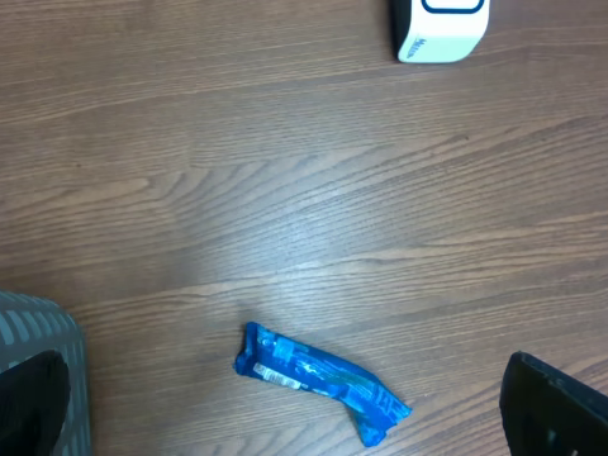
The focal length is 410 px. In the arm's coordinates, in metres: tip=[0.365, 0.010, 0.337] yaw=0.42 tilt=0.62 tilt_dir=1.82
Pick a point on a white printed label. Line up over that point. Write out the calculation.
White printed label: pixel (272, 378)
Where the gripper would land: (238, 310)
Offset right in the image ≈ 0.034 m
Offset up in the image ≈ -0.063 m
Image right, in the arm's axes = (cos(yaw), sin(yaw)) = (cos(0.42), sin(0.42)) = (0.913, 0.408)
Image up, in the arm's axes = (-sin(yaw), cos(yaw)) = (-0.408, 0.913)
Move = offset right × image right + offset up × image up = 0.034 × (0.913, 0.408) + (-0.063) × (-0.408, 0.913) = (0.057, -0.044) m
Goal = tip + move = (0.365, 0.010) + (0.057, -0.044) = (0.422, -0.034) m
Distance to move = √(0.057² + (-0.044)²) = 0.072 m
Lined up already (within 0.02 m)? 0.072 ≥ 0.02, so no
